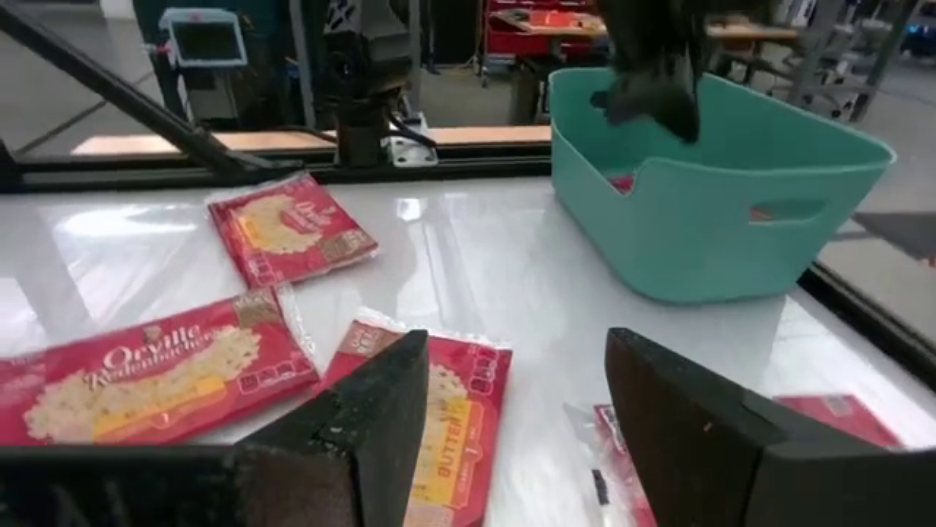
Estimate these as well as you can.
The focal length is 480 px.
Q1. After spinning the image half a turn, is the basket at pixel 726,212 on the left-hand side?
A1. Yes

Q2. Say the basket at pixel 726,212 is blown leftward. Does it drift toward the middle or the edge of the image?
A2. The middle

